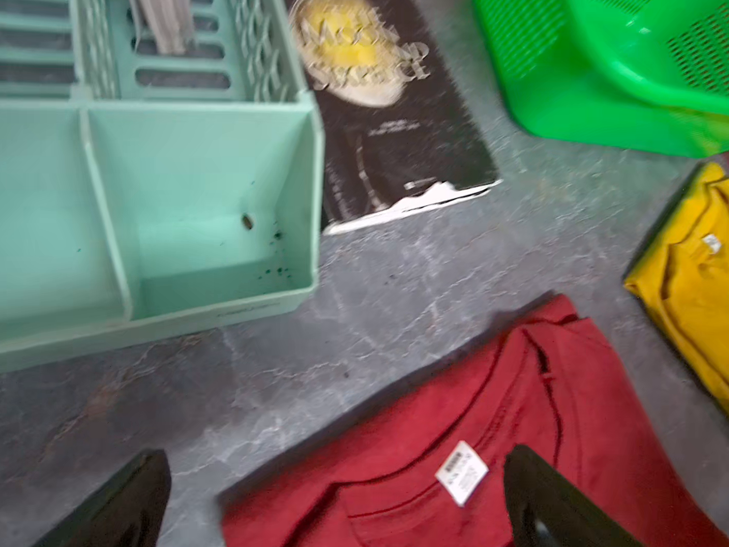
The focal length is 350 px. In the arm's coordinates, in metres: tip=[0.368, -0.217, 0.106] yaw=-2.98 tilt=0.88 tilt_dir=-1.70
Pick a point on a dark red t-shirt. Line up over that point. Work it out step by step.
Dark red t-shirt: pixel (356, 513)
Going straight down, the gripper lands at: (272, 434)
Error right in the image ≈ 0.043 m
Error up in the image ≈ -0.035 m
Image right, in the arm's axes = (cos(yaw), sin(yaw)) = (cos(-2.98), sin(-2.98)) = (-0.987, -0.161)
Image up, in the arm's axes = (-sin(yaw), cos(yaw)) = (0.161, -0.987)
Move = error right × image right + error up × image up = 0.043 × (-0.987, -0.161) + (-0.035) × (0.161, -0.987) = (-0.048, 0.028) m
New position = tip + move = (0.368, -0.217) + (-0.048, 0.028) = (0.320, -0.189) m
Length of the move = √((-0.048)² + 0.028²) = 0.056 m
Lined up before moving (within 0.02 m)? 0.056 ≥ 0.02, so no
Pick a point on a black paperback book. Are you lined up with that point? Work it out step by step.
Black paperback book: pixel (408, 159)
Going straight down, the gripper lands at: (272, 434)
Error right in the image ≈ 0.084 m
Error up in the image ≈ 0.169 m
Image right, in the arm's axes = (cos(yaw), sin(yaw)) = (cos(-2.98), sin(-2.98)) = (-0.987, -0.161)
Image up, in the arm's axes = (-sin(yaw), cos(yaw)) = (0.161, -0.987)
Move = error right × image right + error up × image up = 0.084 × (-0.987, -0.161) + 0.169 × (0.161, -0.987) = (-0.056, -0.180) m
New position = tip + move = (0.368, -0.217) + (-0.056, -0.180) = (0.312, -0.397) m
Length of the move = √((-0.056)² + (-0.180)²) = 0.189 m
Lined up (within 0.02 m)? 0.189 ≥ 0.02, so no
